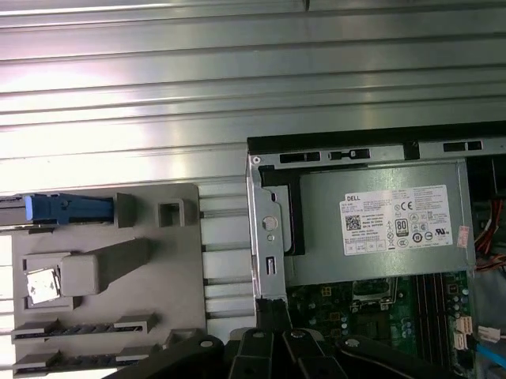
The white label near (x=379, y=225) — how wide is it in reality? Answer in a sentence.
The real-world width of the white label near (x=379, y=225) is close to 4.1cm.
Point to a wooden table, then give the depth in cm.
I can't spot any wooden table.
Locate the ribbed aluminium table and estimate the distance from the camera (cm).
(x=238, y=79), 37.9cm
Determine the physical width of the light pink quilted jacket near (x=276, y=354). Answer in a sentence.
I can't answer that: there isn't a light pink quilted jacket in the photo.
